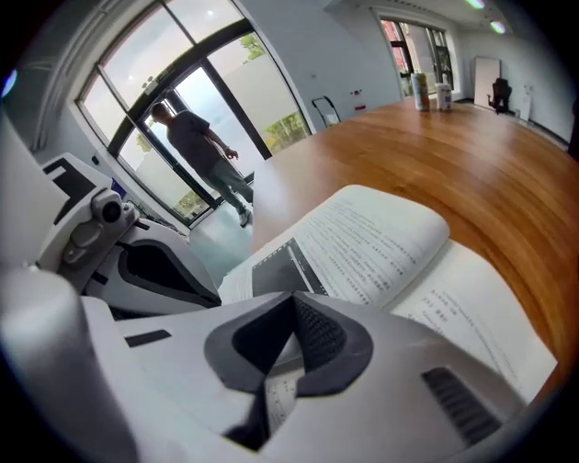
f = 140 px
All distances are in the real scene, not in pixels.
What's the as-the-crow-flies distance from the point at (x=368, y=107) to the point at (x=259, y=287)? Approximately 3.236 m.
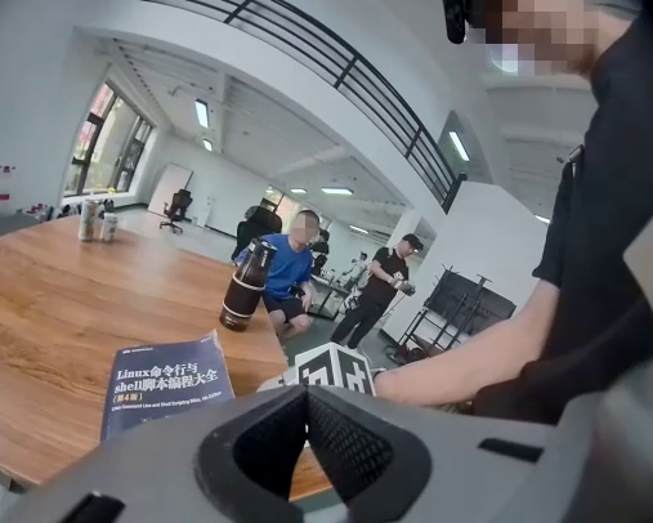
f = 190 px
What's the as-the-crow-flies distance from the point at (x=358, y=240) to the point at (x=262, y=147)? Approximately 3.536 m.
